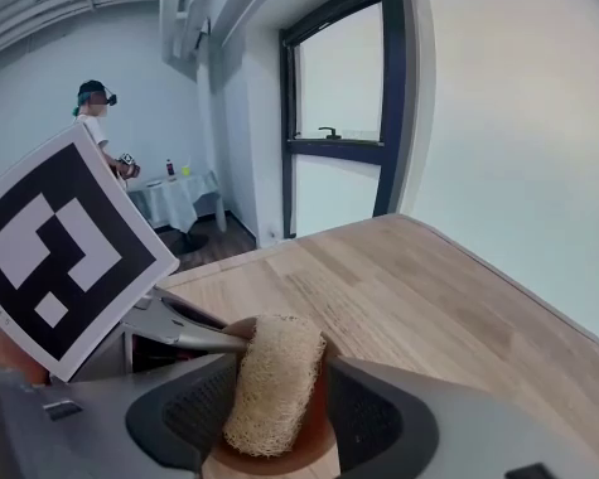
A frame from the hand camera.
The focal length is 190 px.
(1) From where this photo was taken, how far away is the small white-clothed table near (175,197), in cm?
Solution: ~124.1 cm.
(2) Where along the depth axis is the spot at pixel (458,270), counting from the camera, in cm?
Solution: ~29.6 cm.
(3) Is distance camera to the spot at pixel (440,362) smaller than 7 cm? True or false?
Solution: False.
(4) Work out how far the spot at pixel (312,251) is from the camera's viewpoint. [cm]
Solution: ~34.0 cm.
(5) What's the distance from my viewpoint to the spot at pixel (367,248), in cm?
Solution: ~35.1 cm.
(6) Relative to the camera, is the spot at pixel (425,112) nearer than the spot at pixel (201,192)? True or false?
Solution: True.
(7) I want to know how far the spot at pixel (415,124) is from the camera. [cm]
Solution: ~68.2 cm.
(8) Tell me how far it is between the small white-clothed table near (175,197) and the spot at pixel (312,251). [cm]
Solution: ~134.2 cm.
